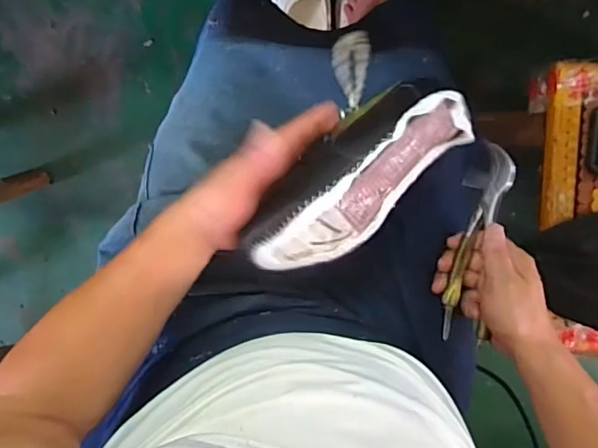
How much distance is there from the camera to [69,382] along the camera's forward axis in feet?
1.213

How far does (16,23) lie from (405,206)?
0.929 meters

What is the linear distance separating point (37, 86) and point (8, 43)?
0.099 meters

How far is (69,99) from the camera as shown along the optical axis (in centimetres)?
103.1

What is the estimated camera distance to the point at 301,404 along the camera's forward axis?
0.344 meters

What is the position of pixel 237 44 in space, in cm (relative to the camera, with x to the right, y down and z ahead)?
(-6.7, -19.6, 54.6)

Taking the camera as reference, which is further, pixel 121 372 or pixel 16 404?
pixel 121 372

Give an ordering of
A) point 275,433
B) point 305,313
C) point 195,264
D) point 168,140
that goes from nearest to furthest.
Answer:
point 275,433
point 195,264
point 305,313
point 168,140

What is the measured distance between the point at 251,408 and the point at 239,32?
41.2 centimetres

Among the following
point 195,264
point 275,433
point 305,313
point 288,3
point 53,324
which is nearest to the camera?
point 275,433

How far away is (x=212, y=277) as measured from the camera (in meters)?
0.480

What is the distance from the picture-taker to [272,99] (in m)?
0.544

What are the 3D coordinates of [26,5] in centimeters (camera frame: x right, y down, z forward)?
(-55.5, -44.4, 100.3)

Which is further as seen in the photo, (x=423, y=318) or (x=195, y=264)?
(x=423, y=318)

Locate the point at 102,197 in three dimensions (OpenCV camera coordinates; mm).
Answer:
(-413, -55, 1038)

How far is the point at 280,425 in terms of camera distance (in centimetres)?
33.4

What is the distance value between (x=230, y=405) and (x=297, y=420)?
0.051 m

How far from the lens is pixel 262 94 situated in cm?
54.2

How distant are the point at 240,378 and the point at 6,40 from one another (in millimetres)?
974

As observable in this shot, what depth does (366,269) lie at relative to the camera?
506mm

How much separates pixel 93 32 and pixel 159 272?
2.627 feet

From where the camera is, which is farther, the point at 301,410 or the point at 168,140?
the point at 168,140

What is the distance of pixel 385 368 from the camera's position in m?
0.391
